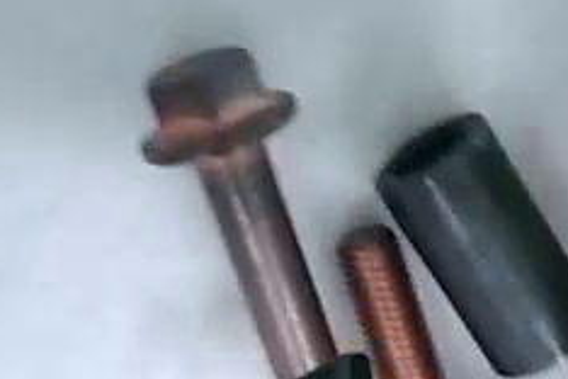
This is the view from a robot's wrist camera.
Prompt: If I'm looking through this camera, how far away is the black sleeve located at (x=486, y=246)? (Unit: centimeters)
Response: Approximately 14.5 centimeters.

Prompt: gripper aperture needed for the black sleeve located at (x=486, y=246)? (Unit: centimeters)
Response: Approximately 1.7 centimeters.

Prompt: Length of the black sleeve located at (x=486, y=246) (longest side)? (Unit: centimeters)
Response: Approximately 3.7 centimeters.

